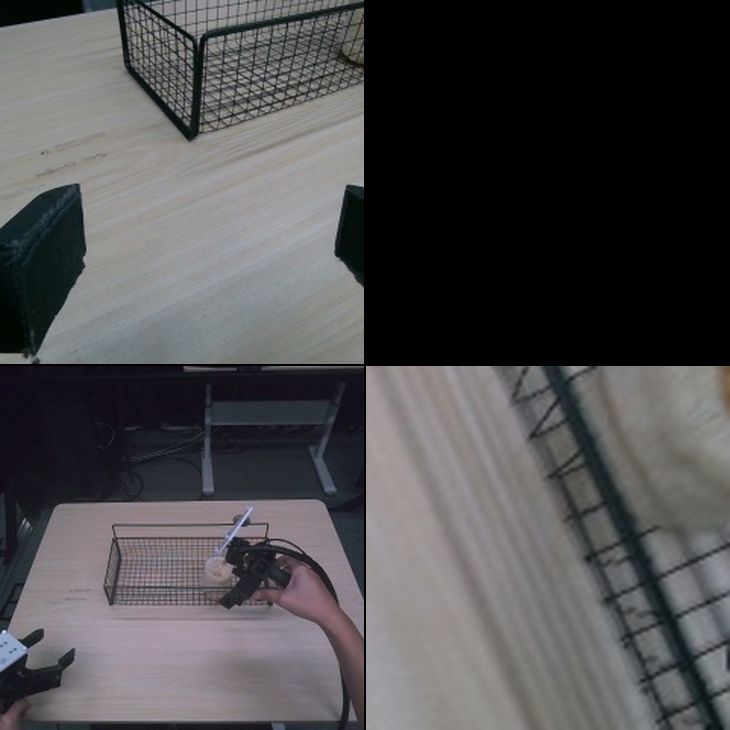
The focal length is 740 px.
<question>How far back from the lens is the spot at (530, 391)?
(A) 15.0cm
(B) 23.5cm</question>
<answer>B</answer>
<question>How far back from the lens is the spot at (541, 497)?
(A) 45.6cm
(B) 23.5cm
(C) 172.0cm
(D) 88.6cm</question>
<answer>B</answer>
<question>How far back from the lens is the spot at (700, 554)?
(A) 16.0cm
(B) 24.0cm
(C) 7.1cm
(D) 10.7cm</question>
<answer>B</answer>
<question>How far back from the lens is the spot at (568, 418)?
(A) 29.3cm
(B) 8.1cm
(C) 15.4cm</question>
<answer>C</answer>
<question>How far back from the lens is the spot at (602, 479)?
(A) 6.3cm
(B) 24.6cm
(C) 15.6cm
(D) 9.9cm</question>
<answer>C</answer>
<question>How far back from the lens is the spot at (371, 384)?
(A) 48.5cm
(B) 22.8cm
(C) 10.7cm</question>
<answer>B</answer>
<question>what depth is the spot at (575, 670) at
(A) 13.4cm
(B) 23.5cm</question>
<answer>B</answer>
